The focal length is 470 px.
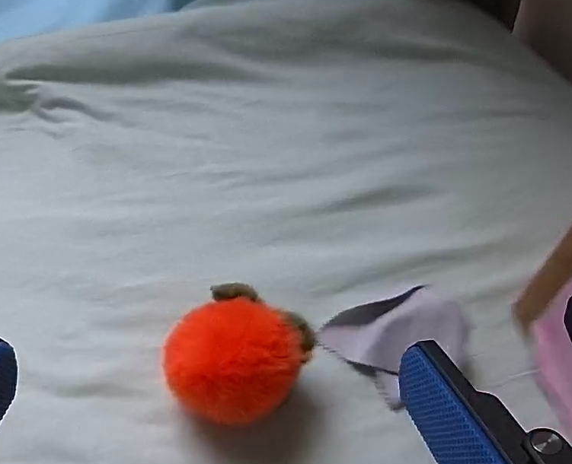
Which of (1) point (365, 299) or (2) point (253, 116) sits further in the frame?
(2) point (253, 116)

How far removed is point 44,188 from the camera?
35.8 centimetres

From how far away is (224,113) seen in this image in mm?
457

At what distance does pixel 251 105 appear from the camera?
471mm

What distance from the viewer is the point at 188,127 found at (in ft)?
1.44

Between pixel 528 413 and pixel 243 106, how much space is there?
0.38 meters

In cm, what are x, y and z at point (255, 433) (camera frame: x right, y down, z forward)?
(-1.5, 11.9, 25.9)

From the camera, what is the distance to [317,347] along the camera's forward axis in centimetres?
30.5

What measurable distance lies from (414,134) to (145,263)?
12.10 inches

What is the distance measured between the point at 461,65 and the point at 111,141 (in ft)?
1.58

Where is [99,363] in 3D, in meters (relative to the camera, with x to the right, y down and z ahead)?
(-0.114, 0.084, 0.269)

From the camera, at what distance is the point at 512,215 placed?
0.41 m

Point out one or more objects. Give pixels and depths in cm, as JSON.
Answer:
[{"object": "pale green bedsheet", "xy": [134, 172], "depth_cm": 38.7}, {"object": "fuzzy orange plush fruit", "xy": [231, 360], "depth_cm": 22.7}, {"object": "crumpled grey cloth", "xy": [408, 329], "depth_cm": 29.3}]

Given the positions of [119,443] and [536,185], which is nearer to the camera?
[119,443]

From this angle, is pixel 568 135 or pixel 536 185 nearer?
pixel 536 185

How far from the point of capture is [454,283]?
1.159 feet

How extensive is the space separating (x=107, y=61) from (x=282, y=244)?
28.6cm

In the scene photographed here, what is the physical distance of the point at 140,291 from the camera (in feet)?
1.01
